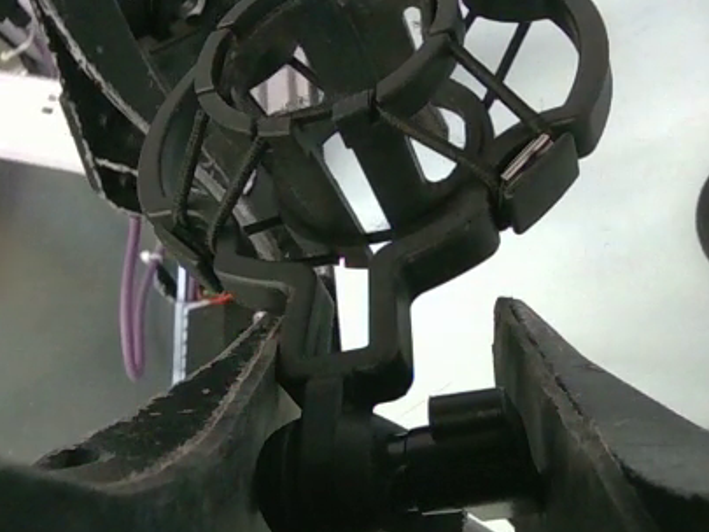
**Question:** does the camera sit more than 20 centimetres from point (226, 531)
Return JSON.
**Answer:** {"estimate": false}

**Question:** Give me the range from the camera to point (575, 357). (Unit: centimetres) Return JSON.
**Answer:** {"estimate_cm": 10.6}

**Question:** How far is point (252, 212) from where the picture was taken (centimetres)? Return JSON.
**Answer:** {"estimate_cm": 14.2}

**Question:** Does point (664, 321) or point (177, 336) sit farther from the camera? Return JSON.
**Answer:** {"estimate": "point (177, 336)"}

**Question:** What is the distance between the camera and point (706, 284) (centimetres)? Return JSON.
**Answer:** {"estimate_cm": 44.2}

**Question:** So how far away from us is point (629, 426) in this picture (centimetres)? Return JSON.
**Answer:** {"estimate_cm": 8.1}

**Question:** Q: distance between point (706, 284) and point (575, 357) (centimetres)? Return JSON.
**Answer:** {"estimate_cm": 38.1}

